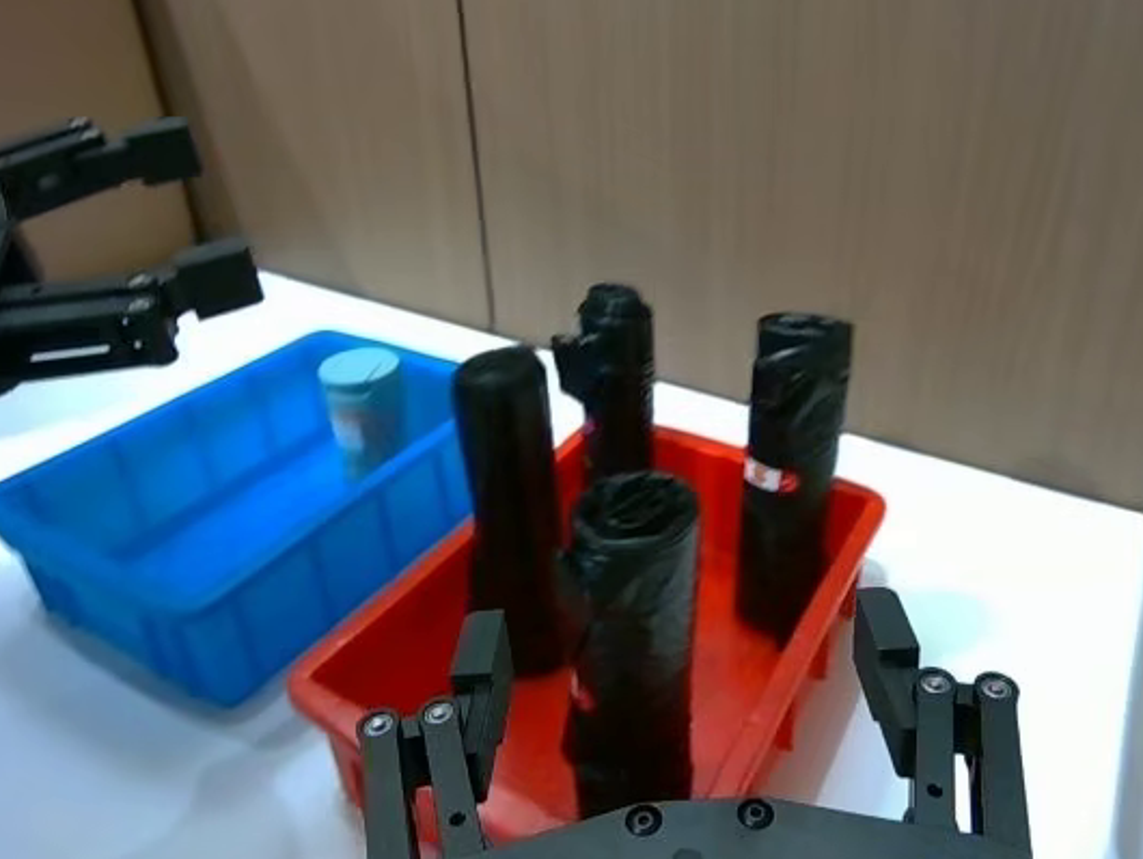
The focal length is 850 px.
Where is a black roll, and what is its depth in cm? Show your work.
Location: (635, 525)
Opposite edges: (574, 645), (691, 645)
Apparent size = 691 - 574 = 117 px
Real size ≈ 4.0 cm
Distance = focal length × real size / apparent size = 850 × 4.0 / 117 = 29.1 cm
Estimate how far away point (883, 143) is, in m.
0.520
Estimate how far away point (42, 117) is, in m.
0.742
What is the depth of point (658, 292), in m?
0.650
